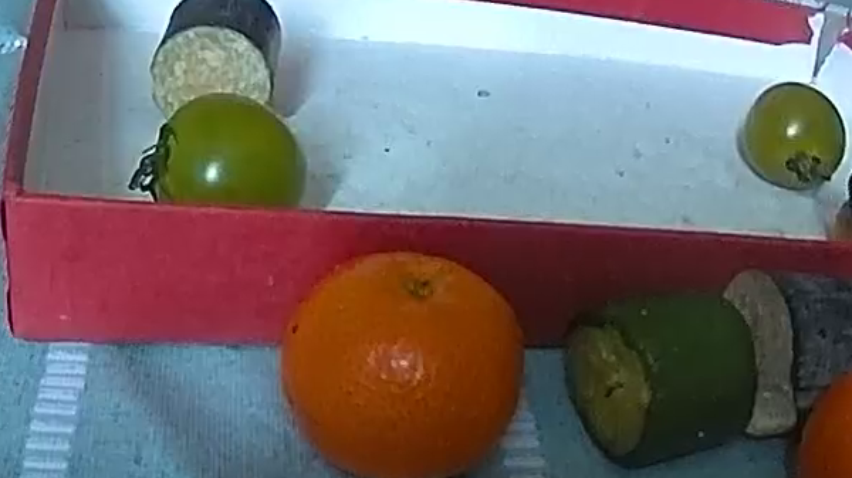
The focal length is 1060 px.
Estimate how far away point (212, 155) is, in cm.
22.5
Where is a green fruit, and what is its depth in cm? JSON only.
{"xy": [226, 151], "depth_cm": 22.5}
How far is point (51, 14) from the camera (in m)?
0.304
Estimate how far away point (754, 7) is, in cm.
39.1
